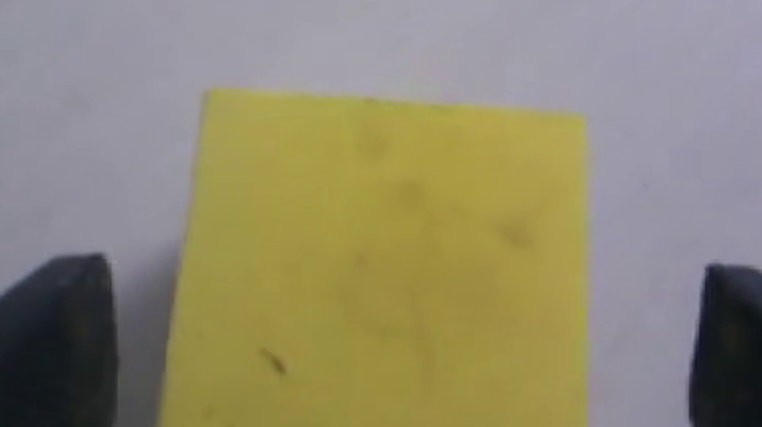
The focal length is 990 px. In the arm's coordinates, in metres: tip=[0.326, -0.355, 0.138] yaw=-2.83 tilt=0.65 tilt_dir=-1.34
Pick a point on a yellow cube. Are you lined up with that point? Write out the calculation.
Yellow cube: pixel (379, 355)
Going straight down, the gripper lands at: (407, 338)
Error right in the image ≈ -0.004 m
Error up in the image ≈ -0.002 m
Image right, in the arm's axes = (cos(yaw), sin(yaw)) = (cos(-2.83), sin(-2.83)) = (-0.952, -0.307)
Image up, in the arm's axes = (-sin(yaw), cos(yaw)) = (0.307, -0.952)
Move = error right * image right + error up * image up = -0.004 * (-0.952, -0.307) + (-0.002) * (0.307, -0.952) = (0.003, 0.003) m
Goal = tip + move = (0.326, -0.355) + (0.003, 0.003) = (0.329, -0.352) m
Distance to move = sqrt(0.003^2 + 0.003^2) = 0.004 m
Lined up (within 0.02 m)? 0.004 < 0.02, so yes
